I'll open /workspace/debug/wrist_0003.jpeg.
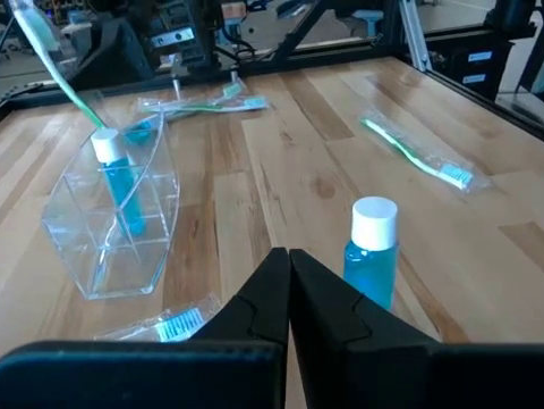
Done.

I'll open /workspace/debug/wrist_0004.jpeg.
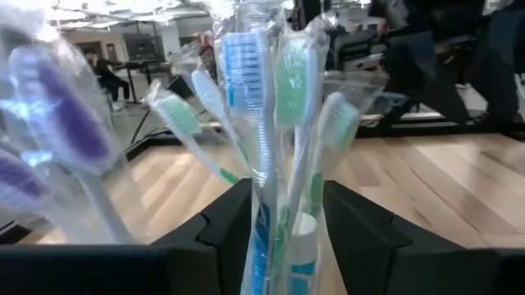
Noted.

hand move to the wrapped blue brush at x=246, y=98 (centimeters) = left by 1.7, up by 4.0, forward by 0.0
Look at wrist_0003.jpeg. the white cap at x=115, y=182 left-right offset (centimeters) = left by 13.0
